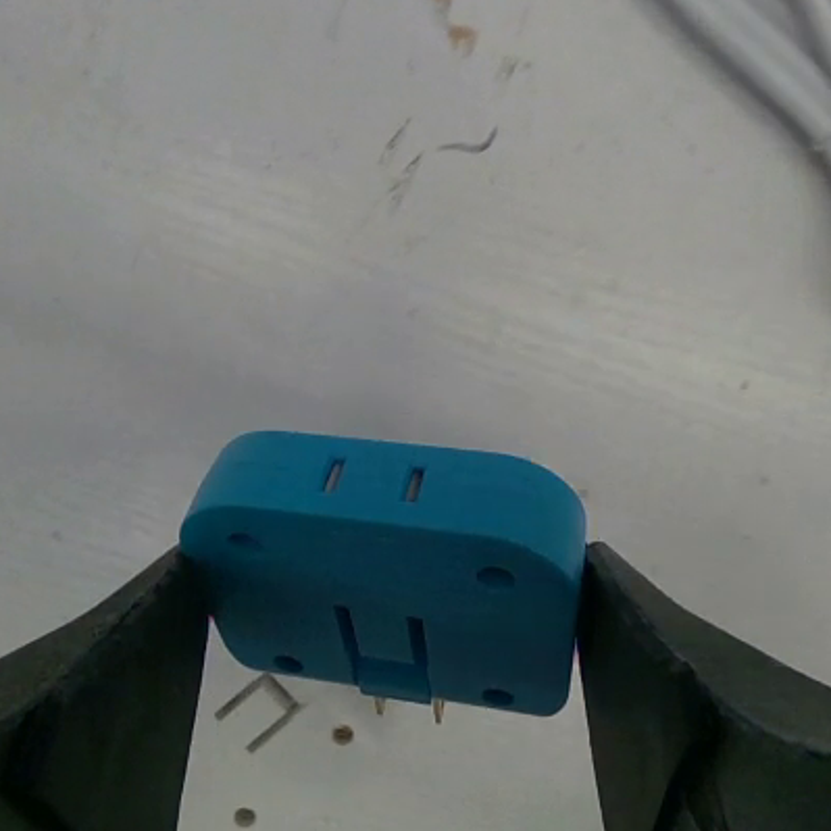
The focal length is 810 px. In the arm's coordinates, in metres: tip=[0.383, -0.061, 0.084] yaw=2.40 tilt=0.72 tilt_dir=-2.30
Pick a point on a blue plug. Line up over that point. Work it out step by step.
Blue plug: at (386, 569)
Going straight down, the gripper lands at: (399, 555)
Error right in the image ≈ 0.000 m
Error up in the image ≈ 0.005 m
Image right, in the arm's axes = (cos(yaw), sin(yaw)) = (cos(2.40), sin(2.40)) = (-0.737, 0.675)
Image up, in the arm's axes = (-sin(yaw), cos(yaw)) = (-0.675, -0.737)
Move = error right × image right + error up × image up = 0.000 × (-0.737, 0.675) + 0.005 × (-0.675, -0.737) = (-0.003, -0.004) m
New position = tip + move = (0.383, -0.061) + (-0.003, -0.004) = (0.380, -0.065) m
Length of the move = √((-0.003)² + (-0.004)²) = 0.005 m
Lined up before moving (within 0.02 m)? 0.005 < 0.02, so yes
